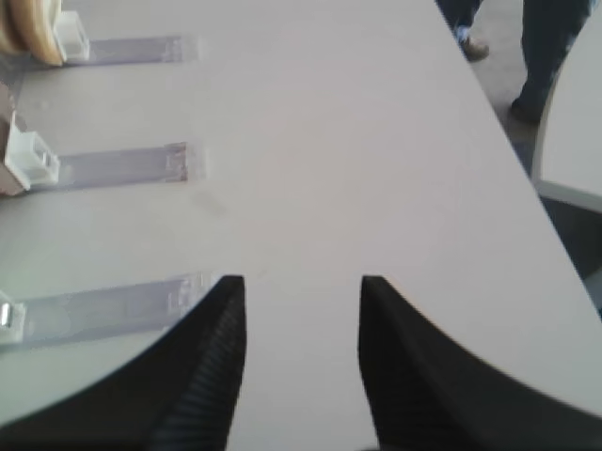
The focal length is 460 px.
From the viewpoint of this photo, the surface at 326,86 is 17.7in away.
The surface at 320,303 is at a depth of 13.0in.
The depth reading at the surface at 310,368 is 12.0in.
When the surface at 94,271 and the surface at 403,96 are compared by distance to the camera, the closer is the surface at 94,271.
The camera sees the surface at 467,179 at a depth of 15.6in.
